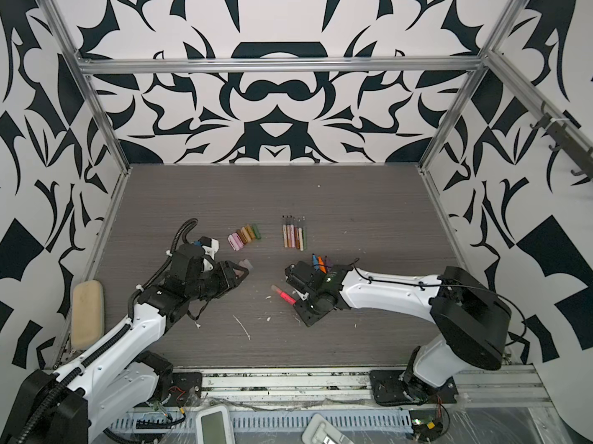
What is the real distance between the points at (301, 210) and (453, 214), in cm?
53.7
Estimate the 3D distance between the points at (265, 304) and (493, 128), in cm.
82.8
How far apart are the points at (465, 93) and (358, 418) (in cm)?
98.4
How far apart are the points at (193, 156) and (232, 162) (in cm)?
15.4
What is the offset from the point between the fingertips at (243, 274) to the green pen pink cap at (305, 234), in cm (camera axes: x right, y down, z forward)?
18.8, -7.9, 20.2
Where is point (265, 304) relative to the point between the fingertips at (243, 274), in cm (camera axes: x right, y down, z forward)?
5.7, 10.2, 6.8
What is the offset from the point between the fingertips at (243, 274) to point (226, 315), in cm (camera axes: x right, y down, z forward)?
-5.0, 12.6, 4.9
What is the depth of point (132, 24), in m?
0.87
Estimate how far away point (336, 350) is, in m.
0.81
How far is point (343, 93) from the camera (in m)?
1.05
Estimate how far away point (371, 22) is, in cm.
87.4
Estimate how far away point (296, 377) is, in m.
0.78
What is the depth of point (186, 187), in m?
1.21
